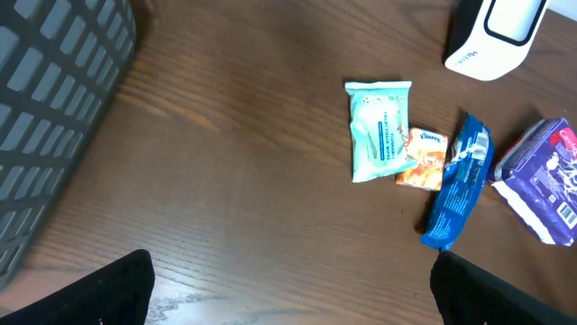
**Question:** How far ahead of your fingertips is the purple pack, counting only the way the gripper faces in m? Digits only.
**Answer:** 0.259

**Question:** find the forward offset of the pale green packet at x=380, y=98 from the fingertips along the tool axis
Give it in m. Digits only.
**Answer:** 0.299

**Question:** Tell me the sideways distance I'd have to cover to line up with the purple pack. Give it in m.
**Answer:** right by 0.312

**Question:** The pale green packet, left or right of the fingertips, and how much in m?
**Answer:** right by 0.113

